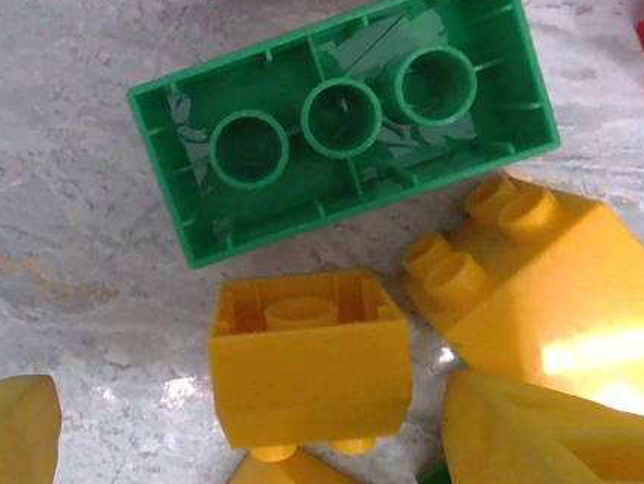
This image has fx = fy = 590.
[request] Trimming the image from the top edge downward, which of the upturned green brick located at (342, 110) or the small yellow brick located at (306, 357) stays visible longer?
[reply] The small yellow brick.
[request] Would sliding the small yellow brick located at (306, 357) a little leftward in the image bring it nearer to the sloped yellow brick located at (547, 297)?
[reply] No.
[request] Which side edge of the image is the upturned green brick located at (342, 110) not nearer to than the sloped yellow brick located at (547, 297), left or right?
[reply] Right.
